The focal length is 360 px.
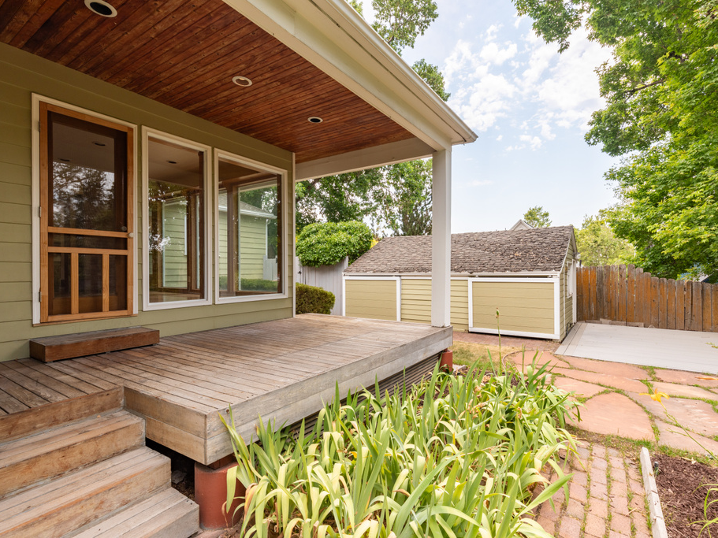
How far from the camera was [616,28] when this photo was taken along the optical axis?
10.4m

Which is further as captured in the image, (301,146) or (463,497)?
(301,146)

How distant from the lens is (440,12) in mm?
12236

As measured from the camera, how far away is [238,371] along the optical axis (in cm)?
239

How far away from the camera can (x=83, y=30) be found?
8.32 ft

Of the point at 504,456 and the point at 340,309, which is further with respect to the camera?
the point at 340,309

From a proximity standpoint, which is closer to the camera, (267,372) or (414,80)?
(267,372)

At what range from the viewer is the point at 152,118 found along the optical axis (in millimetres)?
3565

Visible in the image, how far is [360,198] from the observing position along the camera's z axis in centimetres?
1356

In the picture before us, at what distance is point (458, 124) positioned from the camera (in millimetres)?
3942

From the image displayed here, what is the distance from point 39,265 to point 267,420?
2.33 metres

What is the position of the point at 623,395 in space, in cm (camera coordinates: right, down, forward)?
(286, 137, 377)

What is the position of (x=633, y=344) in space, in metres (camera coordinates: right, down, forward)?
(5.00, 1.38, 6.37)

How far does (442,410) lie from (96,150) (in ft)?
11.8

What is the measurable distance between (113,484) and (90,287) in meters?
2.11

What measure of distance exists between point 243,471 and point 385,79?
2927 mm

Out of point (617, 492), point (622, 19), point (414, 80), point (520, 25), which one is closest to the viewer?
point (617, 492)

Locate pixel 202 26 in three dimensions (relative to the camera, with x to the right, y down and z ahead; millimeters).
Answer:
(-1054, -1646, 2459)

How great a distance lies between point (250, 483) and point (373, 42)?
9.33 feet

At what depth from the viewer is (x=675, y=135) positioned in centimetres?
876

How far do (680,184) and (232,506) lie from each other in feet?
32.9

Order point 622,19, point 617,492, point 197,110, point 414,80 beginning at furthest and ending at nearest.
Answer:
point 622,19
point 197,110
point 414,80
point 617,492

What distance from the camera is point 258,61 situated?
9.41 ft
